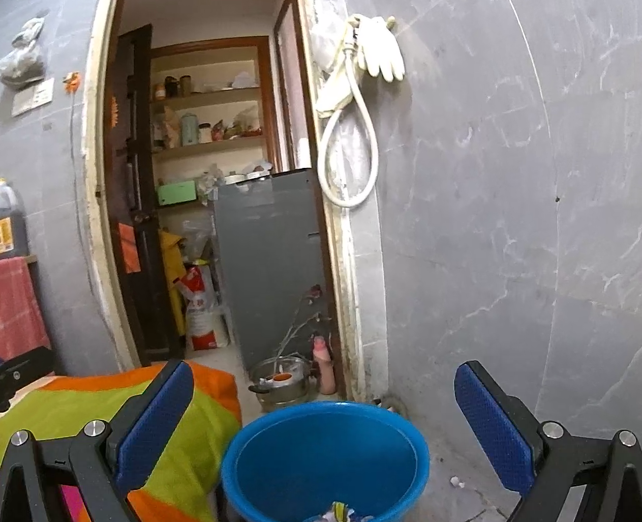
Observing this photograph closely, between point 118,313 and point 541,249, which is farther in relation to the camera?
point 118,313

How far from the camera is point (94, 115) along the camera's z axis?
25.62 inches

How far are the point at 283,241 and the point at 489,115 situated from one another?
935 millimetres

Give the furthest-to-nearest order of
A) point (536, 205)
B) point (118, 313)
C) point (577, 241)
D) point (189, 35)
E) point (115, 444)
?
point (189, 35) > point (118, 313) > point (536, 205) > point (577, 241) > point (115, 444)

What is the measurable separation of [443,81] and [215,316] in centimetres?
159.9

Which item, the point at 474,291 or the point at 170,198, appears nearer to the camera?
the point at 474,291

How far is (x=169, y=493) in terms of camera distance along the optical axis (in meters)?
0.204

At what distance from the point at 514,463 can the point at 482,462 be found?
74.3 cm

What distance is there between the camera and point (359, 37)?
635 mm

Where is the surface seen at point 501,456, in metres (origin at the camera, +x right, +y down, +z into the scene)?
(0.054, 0.057, 0.068)

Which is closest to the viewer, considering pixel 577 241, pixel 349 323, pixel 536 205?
pixel 577 241

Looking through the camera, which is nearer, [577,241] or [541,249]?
[577,241]

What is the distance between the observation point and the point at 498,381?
0.524 meters

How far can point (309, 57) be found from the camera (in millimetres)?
853

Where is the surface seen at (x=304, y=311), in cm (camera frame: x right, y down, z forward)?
(-6.9, 20.6, 127.6)

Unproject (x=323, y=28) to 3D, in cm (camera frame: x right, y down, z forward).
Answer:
(0.7, -70.8, 76.0)

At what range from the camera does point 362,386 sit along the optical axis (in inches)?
39.73

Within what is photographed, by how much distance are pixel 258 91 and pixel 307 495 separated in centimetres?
224.8

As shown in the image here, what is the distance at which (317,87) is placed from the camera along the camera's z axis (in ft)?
2.796

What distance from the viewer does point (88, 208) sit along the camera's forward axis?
2.241 ft

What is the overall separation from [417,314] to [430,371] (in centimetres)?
16.1

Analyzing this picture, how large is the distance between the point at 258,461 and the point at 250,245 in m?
0.906

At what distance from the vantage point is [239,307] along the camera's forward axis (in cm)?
121.5
